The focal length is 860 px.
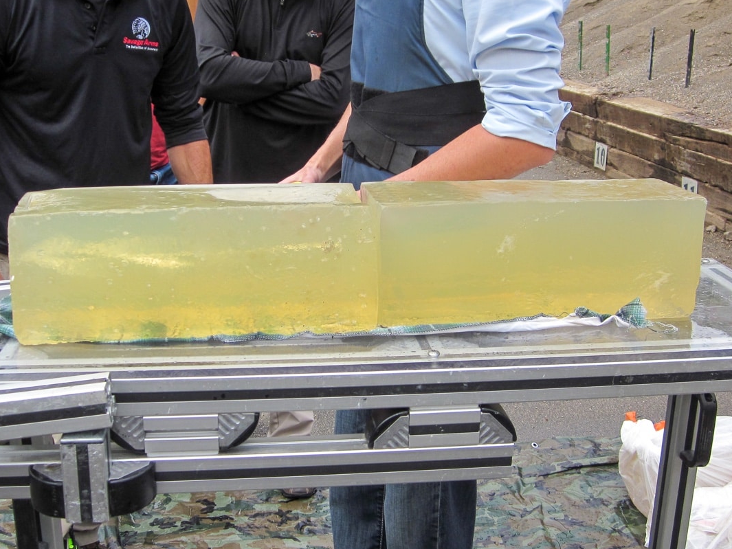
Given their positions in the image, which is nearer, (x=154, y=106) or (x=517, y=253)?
(x=517, y=253)

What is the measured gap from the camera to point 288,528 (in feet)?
8.89

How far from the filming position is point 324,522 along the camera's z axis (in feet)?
8.99

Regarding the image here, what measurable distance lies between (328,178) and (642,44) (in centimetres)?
740

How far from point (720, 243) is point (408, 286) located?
4.60m

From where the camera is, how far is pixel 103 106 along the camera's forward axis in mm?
2476

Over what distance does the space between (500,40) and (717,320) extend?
2.14 ft

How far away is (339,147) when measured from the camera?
227cm

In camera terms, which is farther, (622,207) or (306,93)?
(306,93)

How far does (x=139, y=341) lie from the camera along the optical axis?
1390 mm

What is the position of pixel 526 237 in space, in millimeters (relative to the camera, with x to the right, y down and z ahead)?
(274, -64, 1467)

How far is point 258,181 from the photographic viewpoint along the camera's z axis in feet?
10.8

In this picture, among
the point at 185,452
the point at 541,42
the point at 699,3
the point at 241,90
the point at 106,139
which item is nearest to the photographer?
the point at 185,452

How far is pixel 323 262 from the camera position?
4.60 ft

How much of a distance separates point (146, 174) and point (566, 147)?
614 centimetres

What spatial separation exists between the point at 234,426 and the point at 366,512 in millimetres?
728

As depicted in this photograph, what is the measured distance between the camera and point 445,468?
137cm

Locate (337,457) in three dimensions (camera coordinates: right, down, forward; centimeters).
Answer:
(-4, 29, 134)

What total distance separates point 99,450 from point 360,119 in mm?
1042

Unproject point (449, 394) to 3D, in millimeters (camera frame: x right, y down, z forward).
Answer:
(127, 183, 1319)

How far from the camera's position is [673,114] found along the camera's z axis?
20.5 feet

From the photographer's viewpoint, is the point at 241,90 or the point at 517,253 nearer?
the point at 517,253

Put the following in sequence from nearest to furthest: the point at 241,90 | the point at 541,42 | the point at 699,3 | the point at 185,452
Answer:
the point at 185,452 → the point at 541,42 → the point at 241,90 → the point at 699,3
